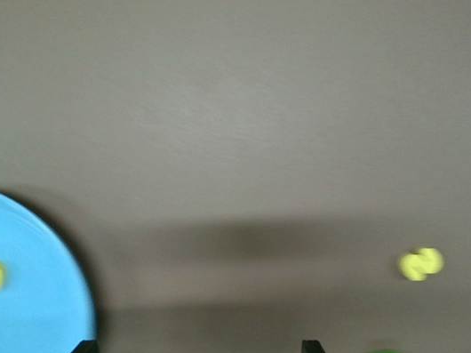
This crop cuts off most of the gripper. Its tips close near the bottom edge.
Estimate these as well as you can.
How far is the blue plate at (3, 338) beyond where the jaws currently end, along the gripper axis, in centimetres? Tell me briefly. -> About 9.8 cm along the axis.
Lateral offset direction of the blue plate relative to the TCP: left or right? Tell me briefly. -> left
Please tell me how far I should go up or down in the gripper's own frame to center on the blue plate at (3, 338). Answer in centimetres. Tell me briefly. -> Go 4.1 cm down.
